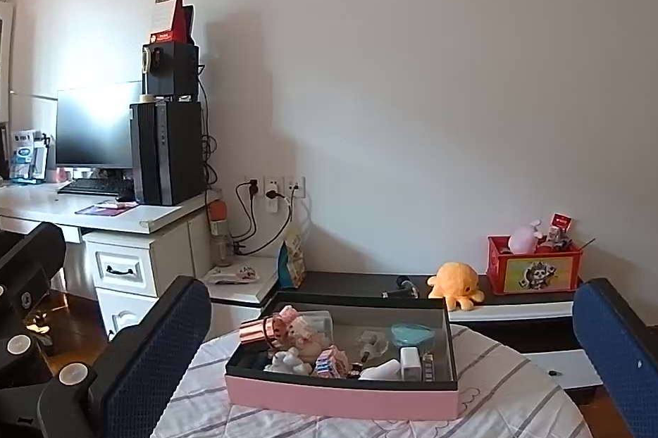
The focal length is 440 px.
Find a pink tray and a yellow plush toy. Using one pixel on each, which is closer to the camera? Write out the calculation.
Pink tray: at (341, 398), depth ≈ 44.8 cm
Yellow plush toy: at (454, 281), depth ≈ 140.8 cm
Compare the depths: 44.8 < 140.8
Closer to the camera: pink tray
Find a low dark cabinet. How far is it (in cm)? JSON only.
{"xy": [368, 281], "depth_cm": 161.4}
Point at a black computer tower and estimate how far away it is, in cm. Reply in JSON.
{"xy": [168, 151], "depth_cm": 137.0}
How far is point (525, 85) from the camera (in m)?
1.622
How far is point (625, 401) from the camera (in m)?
0.081
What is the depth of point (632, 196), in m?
1.635
